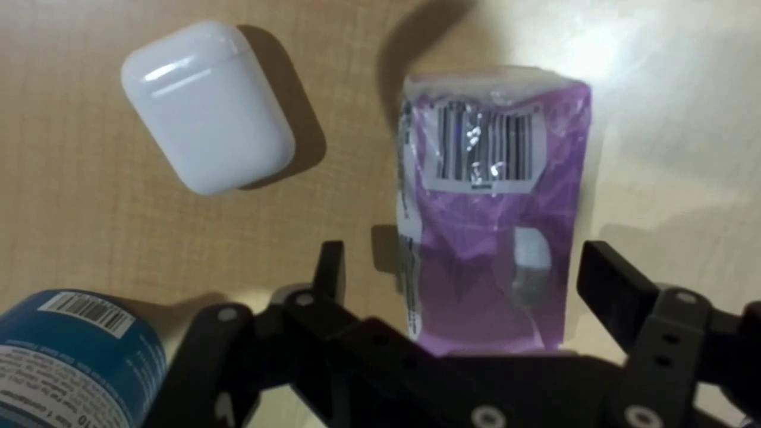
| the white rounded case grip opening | 4.3 centimeters |
